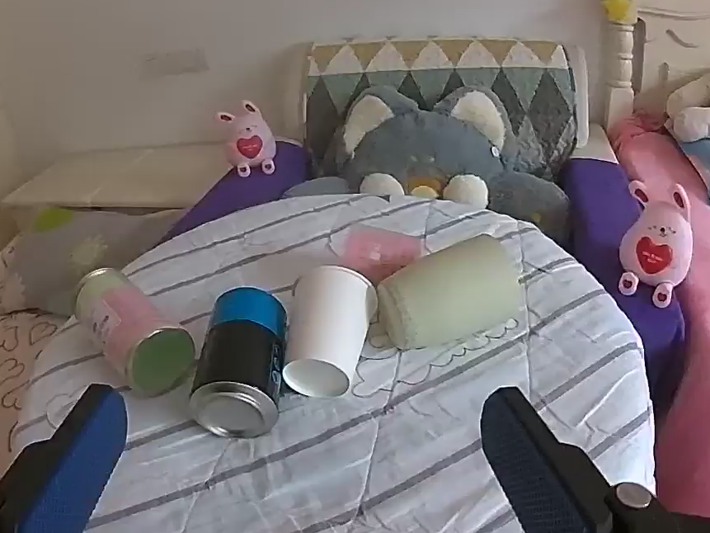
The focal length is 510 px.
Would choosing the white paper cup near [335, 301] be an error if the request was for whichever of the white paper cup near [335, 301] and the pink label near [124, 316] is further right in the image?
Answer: No.
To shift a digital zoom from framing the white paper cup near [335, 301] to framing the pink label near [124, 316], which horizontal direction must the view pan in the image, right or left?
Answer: Left.
